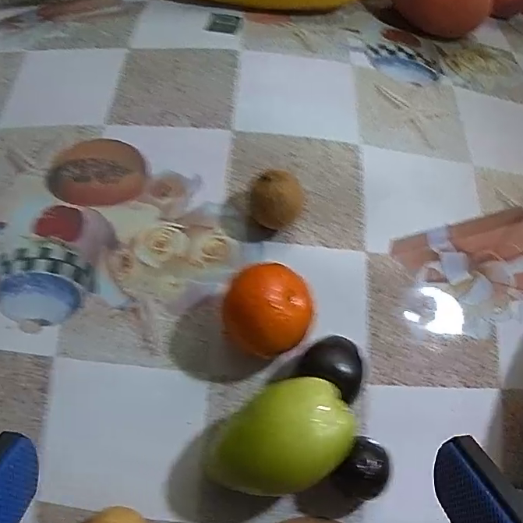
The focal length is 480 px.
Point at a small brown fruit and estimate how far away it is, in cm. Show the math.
Position in the image: (277, 199)
Opposite edges: (276, 230), (278, 169)
Apparent size = √((278 - 276)² + (230 - 169)²) = 61 px
Real size ≈ 2.6 cm
Depth = focal length × real size / apparent size = 480 × 2.6 / 61 = 20.5 cm
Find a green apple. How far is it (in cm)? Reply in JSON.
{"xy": [295, 430], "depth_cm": 15.1}
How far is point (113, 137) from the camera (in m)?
0.233
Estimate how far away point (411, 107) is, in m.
0.246
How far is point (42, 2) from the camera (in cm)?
28.1
